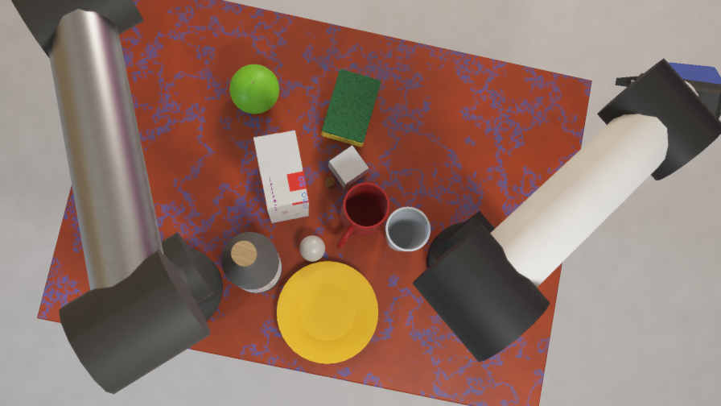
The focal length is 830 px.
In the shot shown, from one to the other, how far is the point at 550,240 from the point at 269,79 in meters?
0.587

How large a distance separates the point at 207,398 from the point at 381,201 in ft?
3.015

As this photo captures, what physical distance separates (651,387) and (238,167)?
1270mm

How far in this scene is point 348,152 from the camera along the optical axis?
128.4 centimetres

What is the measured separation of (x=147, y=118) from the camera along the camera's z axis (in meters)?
1.316

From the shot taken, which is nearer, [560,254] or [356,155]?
[560,254]

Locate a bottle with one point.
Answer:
[252,263]

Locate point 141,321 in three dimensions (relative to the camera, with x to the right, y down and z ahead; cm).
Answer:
(-19.6, 10.5, 73.8)

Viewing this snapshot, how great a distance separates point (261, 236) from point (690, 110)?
553 mm

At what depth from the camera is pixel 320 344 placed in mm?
1276

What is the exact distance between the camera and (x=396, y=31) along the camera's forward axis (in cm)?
212.5

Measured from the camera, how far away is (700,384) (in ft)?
6.712

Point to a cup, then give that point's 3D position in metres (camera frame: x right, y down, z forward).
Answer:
[407, 229], at (0.075, 0.043, 1.313)

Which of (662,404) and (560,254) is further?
(662,404)

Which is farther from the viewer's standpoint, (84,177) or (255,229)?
(255,229)

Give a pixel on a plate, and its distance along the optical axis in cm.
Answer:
[327,312], 128.7 cm

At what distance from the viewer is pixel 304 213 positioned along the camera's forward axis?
1.265 m

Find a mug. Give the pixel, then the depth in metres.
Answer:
(363, 211), 1.313 metres

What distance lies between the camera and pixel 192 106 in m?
1.323

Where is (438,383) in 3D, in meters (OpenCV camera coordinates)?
(0.121, 0.280, 1.286)

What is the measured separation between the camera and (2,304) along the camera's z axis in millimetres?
1963
